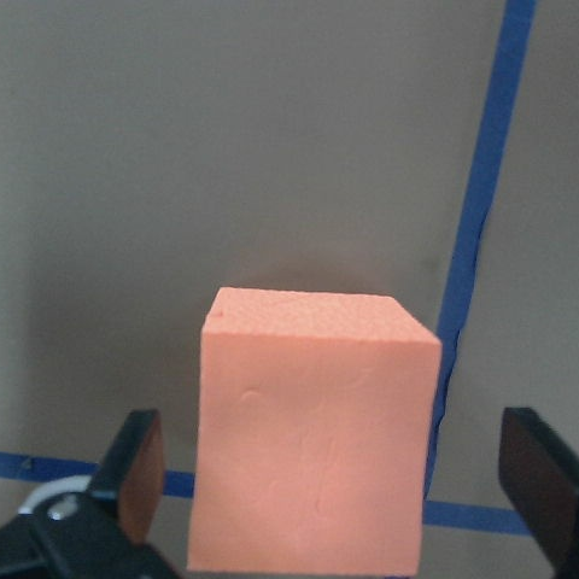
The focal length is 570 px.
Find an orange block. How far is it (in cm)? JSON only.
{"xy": [320, 380], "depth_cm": 13.6}
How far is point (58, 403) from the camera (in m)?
0.199
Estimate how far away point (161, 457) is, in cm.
14.7
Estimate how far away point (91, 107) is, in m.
0.182
